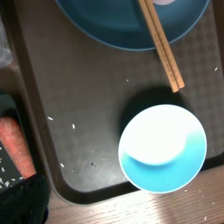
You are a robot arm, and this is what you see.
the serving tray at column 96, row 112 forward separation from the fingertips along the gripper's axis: 19cm
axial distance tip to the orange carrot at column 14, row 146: 14cm
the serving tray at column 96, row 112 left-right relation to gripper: left
